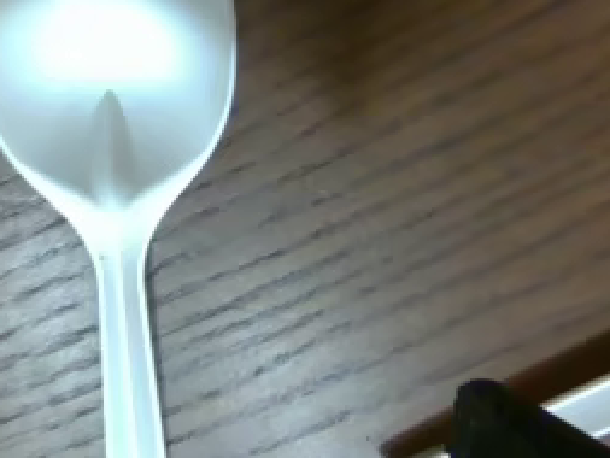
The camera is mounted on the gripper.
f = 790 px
point 536,232 camera range (centimeters): 14
line length point 345,276 to point 227,3 (centimeters): 5
camera distance difference point 536,316 vs point 184,150 (centimeters): 4
line length point 319,292 to point 78,389 (centimeters): 5
point 536,316–point 184,150 distance (centimeters): 7
distance from camera to point 227,3 (centimeters): 11
point 345,276 range from camera (centimeters): 14
lens-to-point 319,292 distance (centimeters): 14
